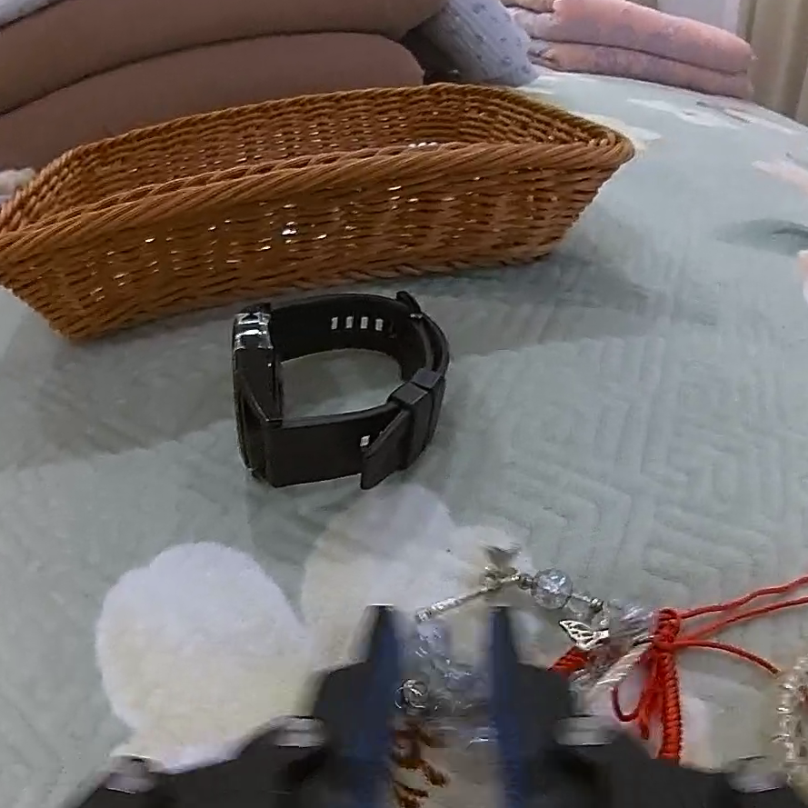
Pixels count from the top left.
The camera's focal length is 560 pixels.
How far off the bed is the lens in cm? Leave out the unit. 11.5
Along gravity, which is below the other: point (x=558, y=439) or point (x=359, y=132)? point (x=558, y=439)
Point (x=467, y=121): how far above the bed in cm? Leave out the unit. 4.2
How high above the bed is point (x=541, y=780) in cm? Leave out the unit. 3.4
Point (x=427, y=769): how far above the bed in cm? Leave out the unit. 0.0
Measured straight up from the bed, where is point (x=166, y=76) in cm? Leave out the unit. 8.1
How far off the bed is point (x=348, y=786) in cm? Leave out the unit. 3.2
